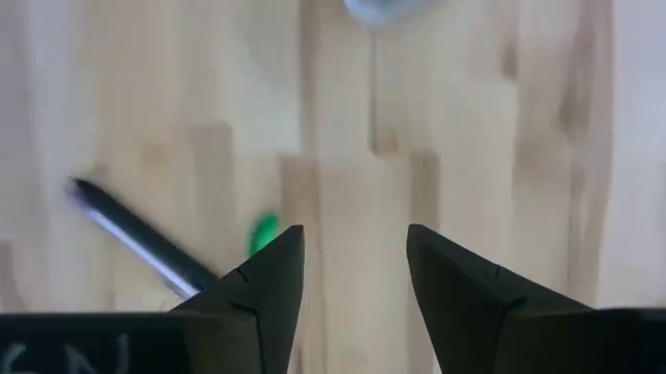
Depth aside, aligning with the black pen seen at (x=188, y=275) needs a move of 11.1 centimetres left and 8.4 centimetres down.
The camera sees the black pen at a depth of 23.4 centimetres.
